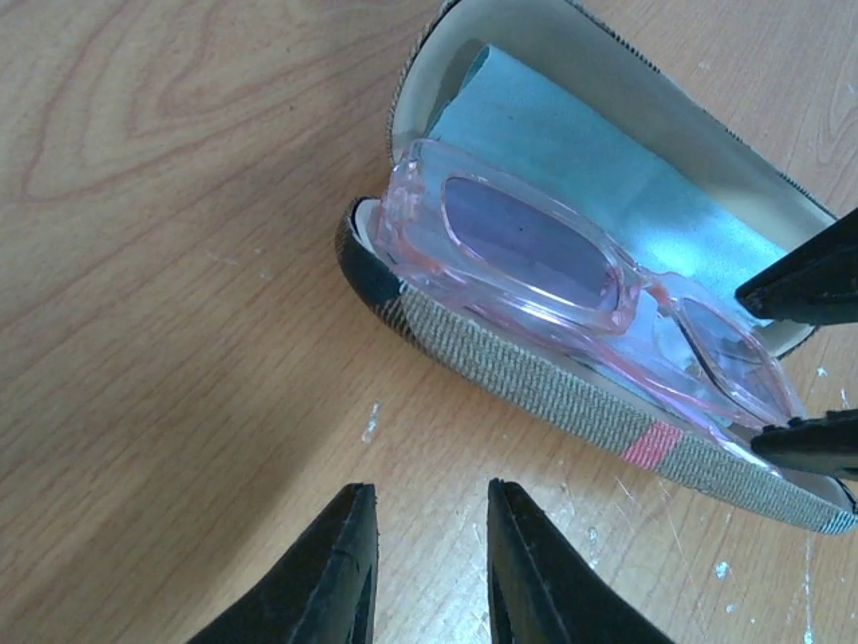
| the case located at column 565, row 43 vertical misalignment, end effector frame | up: 8.0cm |
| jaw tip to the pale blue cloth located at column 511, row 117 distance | 9.8cm |
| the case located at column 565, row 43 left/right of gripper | right |
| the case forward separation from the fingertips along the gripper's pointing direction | 6.6cm |
